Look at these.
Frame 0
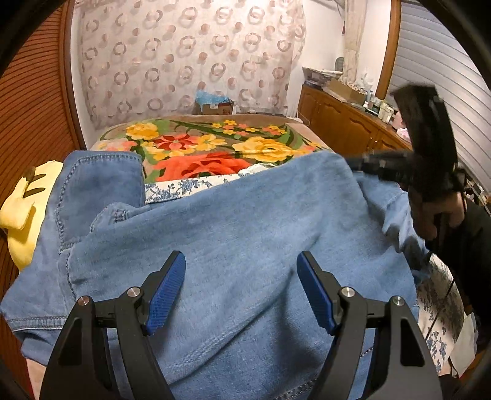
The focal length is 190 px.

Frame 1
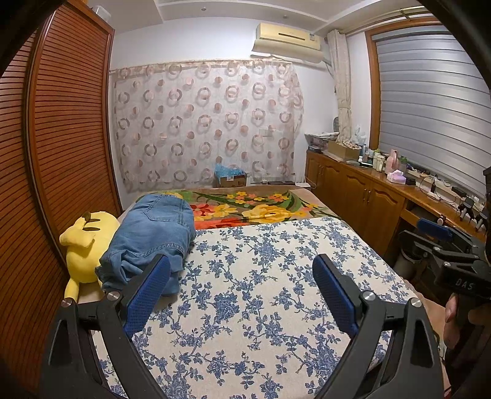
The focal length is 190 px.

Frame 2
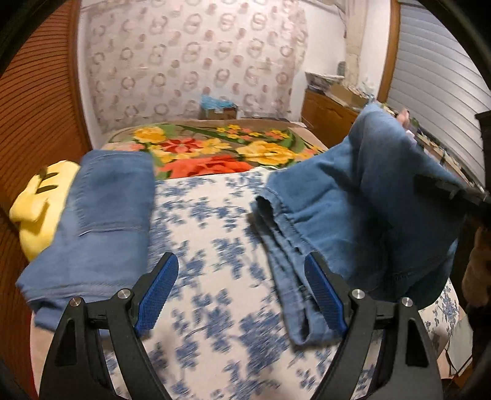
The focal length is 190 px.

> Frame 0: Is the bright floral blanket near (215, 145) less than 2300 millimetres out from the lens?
yes
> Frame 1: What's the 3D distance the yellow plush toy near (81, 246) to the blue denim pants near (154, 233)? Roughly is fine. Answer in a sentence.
The 3D distance between the yellow plush toy near (81, 246) and the blue denim pants near (154, 233) comes to 395 millimetres.
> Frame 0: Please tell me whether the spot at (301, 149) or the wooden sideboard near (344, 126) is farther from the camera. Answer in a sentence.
Of the spot at (301, 149) and the wooden sideboard near (344, 126), the one sitting further away is the wooden sideboard near (344, 126).
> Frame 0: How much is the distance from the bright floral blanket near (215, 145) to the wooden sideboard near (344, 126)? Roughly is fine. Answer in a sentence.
The direct distance between the bright floral blanket near (215, 145) and the wooden sideboard near (344, 126) works out to 1211 millimetres.
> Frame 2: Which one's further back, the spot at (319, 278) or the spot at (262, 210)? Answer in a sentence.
Between the spot at (319, 278) and the spot at (262, 210), the one lying at greater depth is the spot at (262, 210).
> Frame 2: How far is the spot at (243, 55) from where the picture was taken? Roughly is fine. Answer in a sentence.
Measured from the camera, the spot at (243, 55) is 1433 millimetres away.
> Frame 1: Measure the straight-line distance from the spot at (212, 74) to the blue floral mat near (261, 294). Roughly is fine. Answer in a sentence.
The distance from the spot at (212, 74) to the blue floral mat near (261, 294) is 2163 millimetres.
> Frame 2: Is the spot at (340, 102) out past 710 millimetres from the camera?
yes
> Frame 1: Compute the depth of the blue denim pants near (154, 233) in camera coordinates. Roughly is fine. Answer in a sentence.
The photo places the blue denim pants near (154, 233) at a depth of 334 millimetres.
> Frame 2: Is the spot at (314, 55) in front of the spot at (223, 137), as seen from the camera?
no
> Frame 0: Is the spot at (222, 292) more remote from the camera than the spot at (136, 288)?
yes
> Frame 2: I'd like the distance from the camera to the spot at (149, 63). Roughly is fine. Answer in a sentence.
From where the picture was taken, the spot at (149, 63) is about 1233 millimetres away.
